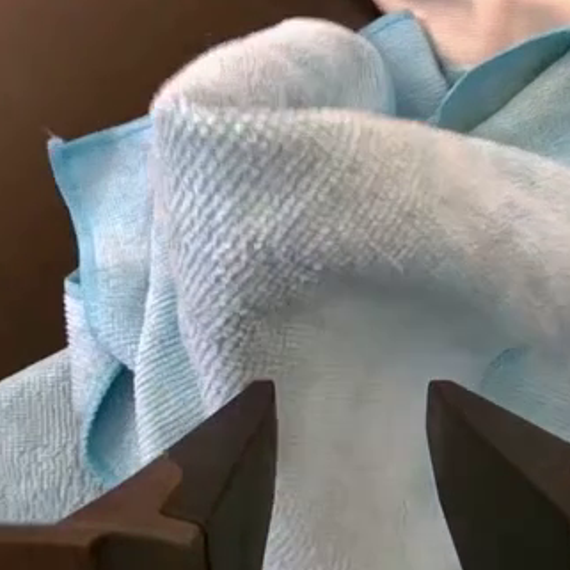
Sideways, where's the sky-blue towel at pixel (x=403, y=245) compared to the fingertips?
1.3 centimetres to the right.
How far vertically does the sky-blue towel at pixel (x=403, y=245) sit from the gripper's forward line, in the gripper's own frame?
2.4 centimetres up.
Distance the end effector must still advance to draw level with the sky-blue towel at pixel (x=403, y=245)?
2.9 centimetres.
